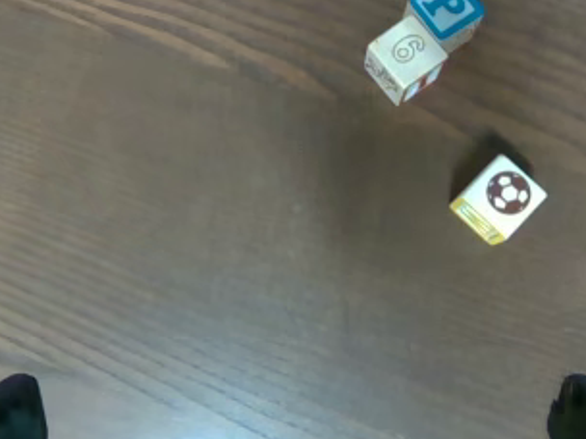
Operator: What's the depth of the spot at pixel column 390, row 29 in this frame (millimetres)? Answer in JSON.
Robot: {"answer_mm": 320}
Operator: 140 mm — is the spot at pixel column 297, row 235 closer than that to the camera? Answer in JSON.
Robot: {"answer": false}
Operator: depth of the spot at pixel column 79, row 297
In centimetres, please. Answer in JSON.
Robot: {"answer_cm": 33.3}
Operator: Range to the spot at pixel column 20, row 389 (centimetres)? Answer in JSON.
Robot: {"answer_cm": 9.1}
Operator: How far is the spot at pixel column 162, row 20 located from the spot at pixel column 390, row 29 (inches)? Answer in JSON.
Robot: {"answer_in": 5.2}
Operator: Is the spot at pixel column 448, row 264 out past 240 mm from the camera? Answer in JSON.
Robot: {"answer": true}
